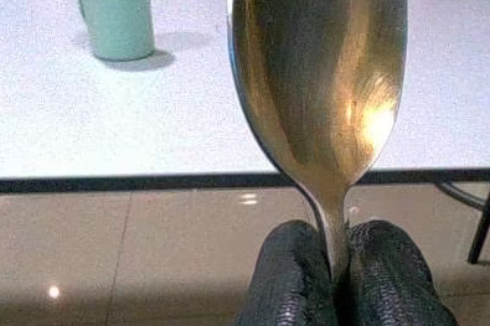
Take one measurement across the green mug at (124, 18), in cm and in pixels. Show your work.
True span ≈ 7.3 cm
Opposite edges: (85, 22), (151, 16)
Apparent span = √((151 − 85)² + (22 − 16)²) = 66 px
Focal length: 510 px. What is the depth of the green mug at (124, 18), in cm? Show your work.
Depth = focal length × true span ÷ apparent span = 510 × 7.3 ÷ 66 = 56.4 cm
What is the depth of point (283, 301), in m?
0.064
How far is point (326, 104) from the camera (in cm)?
10.7
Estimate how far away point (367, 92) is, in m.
0.115
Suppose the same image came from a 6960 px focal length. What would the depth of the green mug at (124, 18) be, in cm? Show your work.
Depth = focal length × true span ÷ apparent span = 6960 × 7.3 ÷ 66 = 769.8 cm
